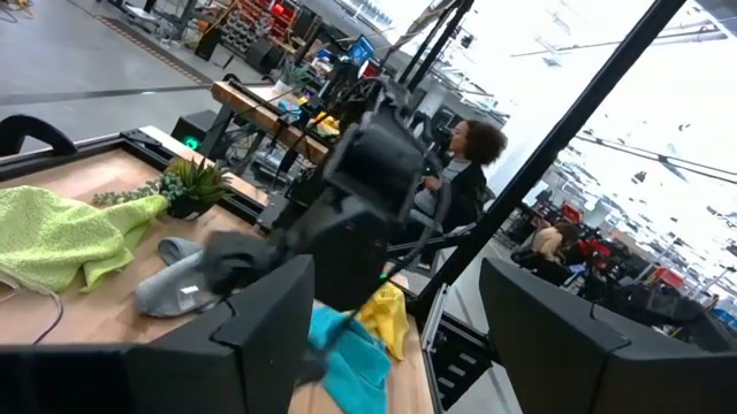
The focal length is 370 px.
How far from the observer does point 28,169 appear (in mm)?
538

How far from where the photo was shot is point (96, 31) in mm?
3981

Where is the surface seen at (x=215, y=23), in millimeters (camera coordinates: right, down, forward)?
(-2072, -2500, 4955)

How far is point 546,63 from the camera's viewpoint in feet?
14.866

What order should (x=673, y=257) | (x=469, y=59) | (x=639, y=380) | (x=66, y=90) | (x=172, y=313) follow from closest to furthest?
(x=639, y=380), (x=172, y=313), (x=66, y=90), (x=673, y=257), (x=469, y=59)

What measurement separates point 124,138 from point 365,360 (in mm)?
643

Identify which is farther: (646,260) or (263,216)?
(646,260)

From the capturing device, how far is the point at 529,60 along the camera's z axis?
459.6cm

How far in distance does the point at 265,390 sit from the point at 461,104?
5.190 m

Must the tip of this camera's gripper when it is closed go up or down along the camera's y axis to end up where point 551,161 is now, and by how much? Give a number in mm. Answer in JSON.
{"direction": "up", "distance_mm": 116}

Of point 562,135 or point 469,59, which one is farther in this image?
point 469,59

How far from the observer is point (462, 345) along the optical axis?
902mm

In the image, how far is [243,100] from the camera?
1720mm

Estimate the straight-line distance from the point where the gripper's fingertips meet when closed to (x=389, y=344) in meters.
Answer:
0.638

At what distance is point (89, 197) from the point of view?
1.883 feet

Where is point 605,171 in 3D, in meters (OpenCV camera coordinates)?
(2.801, -0.457, 4.427)

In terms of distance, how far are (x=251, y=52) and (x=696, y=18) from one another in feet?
15.397

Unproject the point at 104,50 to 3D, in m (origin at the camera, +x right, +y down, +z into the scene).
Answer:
(-2.667, -1.604, 3.695)

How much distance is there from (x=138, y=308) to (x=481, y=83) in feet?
16.448

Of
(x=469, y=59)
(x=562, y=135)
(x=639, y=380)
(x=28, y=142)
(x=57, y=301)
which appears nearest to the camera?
(x=639, y=380)

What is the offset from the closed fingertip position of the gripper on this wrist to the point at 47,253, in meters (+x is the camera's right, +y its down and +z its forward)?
(-0.386, 0.032, 0.320)

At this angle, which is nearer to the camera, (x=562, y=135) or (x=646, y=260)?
(x=562, y=135)

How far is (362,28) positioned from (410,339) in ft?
16.092

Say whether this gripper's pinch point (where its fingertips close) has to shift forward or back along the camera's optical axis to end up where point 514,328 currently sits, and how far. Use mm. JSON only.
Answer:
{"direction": "back", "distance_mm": 23}

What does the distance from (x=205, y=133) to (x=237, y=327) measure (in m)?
2.209

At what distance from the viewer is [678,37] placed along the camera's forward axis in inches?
113.99

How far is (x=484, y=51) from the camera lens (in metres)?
4.738
